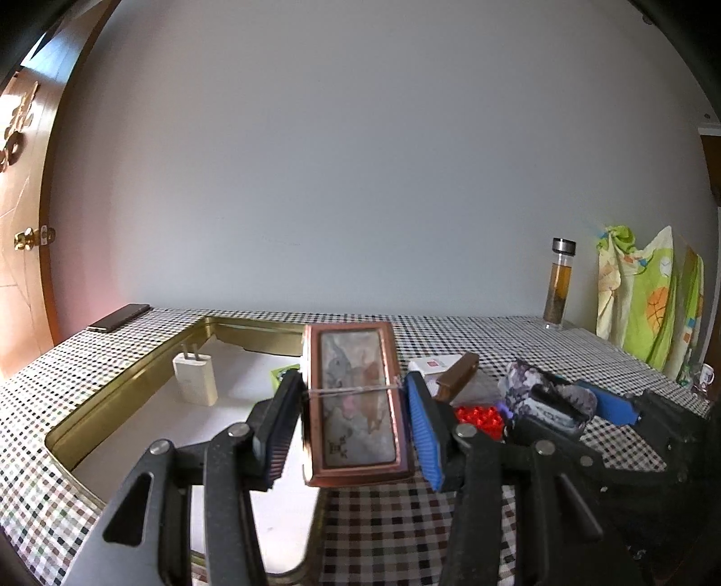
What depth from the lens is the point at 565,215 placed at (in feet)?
1.802

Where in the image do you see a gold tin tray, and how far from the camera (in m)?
(131,383), 0.186 m

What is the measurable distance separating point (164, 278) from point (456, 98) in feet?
2.563

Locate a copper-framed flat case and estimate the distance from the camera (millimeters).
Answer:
(355,418), 101 millimeters

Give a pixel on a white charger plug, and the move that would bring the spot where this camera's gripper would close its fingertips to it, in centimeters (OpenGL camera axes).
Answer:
[195, 379], offset (-14.3, -3.1, -8.6)

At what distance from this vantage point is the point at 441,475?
0.210 feet

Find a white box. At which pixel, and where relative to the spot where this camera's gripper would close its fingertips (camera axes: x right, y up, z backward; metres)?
(434, 363), offset (0.097, -0.030, -0.181)

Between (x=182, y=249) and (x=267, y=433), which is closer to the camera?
(x=267, y=433)

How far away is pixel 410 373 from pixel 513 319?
59.7 cm

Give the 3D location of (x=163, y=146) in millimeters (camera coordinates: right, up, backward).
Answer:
(-434, 370, -440)

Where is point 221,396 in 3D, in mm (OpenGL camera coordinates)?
(-131, -89, -246)

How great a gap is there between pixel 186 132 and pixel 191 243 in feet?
0.863

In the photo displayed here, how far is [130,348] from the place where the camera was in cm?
31.7

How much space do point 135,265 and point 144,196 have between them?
0.166 m

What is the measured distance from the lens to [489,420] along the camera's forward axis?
8.36 inches

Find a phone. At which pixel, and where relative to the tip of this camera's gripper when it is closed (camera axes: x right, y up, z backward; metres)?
(119,317), offset (-0.466, 0.016, -0.274)

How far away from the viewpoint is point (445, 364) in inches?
12.01

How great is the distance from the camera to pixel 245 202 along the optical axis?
499mm

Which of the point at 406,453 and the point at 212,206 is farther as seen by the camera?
the point at 212,206

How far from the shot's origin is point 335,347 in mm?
118

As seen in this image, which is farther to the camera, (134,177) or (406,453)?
(134,177)

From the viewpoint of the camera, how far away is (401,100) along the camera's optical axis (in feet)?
1.500
